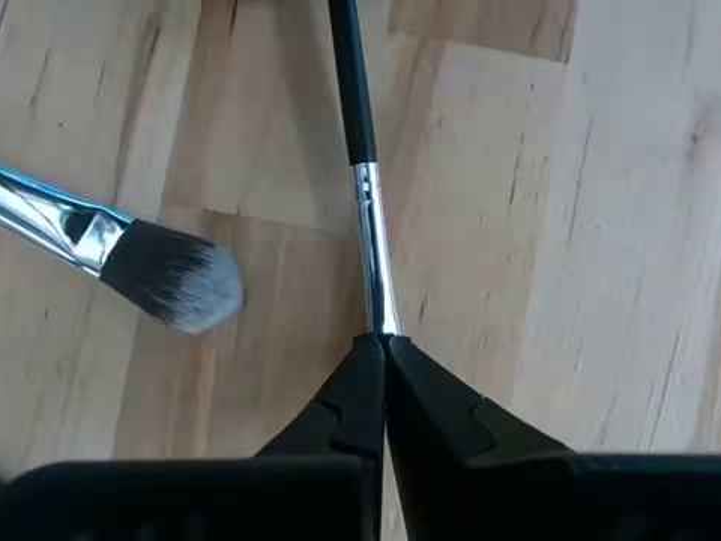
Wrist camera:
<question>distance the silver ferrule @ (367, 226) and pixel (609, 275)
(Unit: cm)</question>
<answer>5.8</answer>
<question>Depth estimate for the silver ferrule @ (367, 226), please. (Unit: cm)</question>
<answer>10.7</answer>
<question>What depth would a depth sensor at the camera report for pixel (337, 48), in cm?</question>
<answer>10.9</answer>
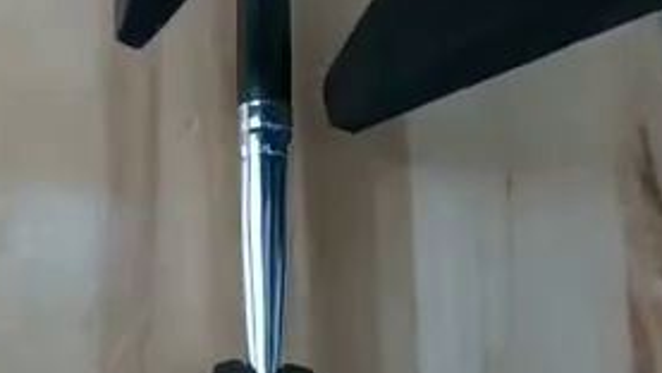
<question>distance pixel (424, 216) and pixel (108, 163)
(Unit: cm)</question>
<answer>5.4</answer>
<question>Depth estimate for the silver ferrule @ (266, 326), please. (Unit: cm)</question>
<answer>10.4</answer>
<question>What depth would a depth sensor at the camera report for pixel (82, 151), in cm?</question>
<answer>11.3</answer>
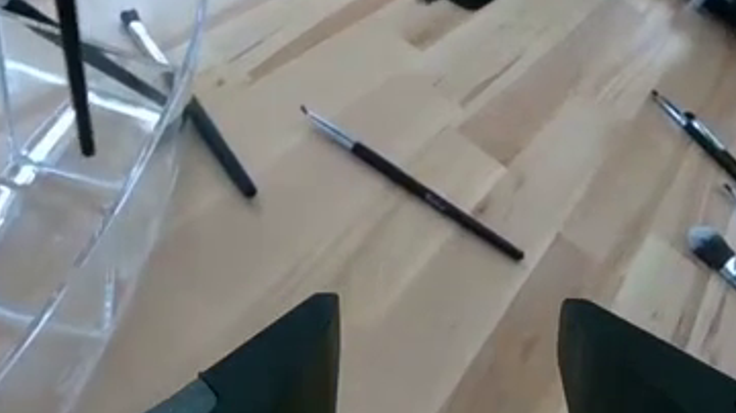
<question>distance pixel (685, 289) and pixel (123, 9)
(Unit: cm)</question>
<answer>34.8</answer>
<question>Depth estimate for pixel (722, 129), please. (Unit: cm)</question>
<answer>48.3</answer>
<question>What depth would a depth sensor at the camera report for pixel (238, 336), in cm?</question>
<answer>26.7</answer>
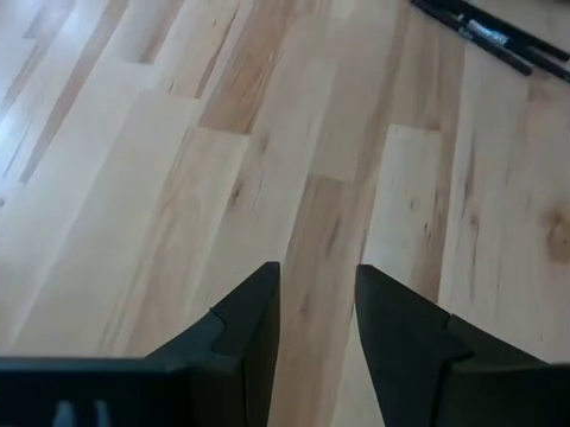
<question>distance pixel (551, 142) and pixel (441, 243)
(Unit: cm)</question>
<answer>10.4</answer>
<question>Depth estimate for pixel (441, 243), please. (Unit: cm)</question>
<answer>22.0</answer>
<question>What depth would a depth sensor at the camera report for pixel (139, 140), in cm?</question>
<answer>26.1</answer>
